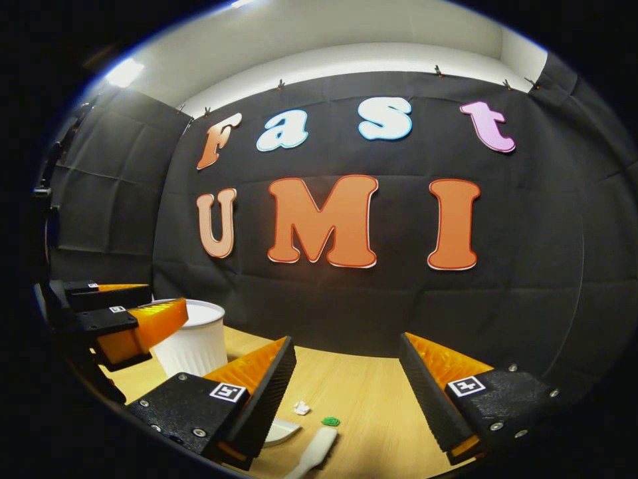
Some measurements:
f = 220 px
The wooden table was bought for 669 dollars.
**distance from camera to the spot at 450,330?**
0.50 meters

**Now determine: the spot at 221,155 or the spot at 495,337, which is farther from the camera?**
The spot at 221,155

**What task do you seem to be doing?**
I seem to be clearing up small items on a table, with a white bin nearby.

**Is the spot at 512,239 at less than 0.8 meters from the camera? (Y/N)**
Y

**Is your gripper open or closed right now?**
My gripper is open, with a wide gap between its two fingers.

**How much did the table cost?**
669 dollars

**Tell me the distance from the camera to the black cloth wall at 378,306.**
0.58 meters

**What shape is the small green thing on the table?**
It looks like a small flattened oval.

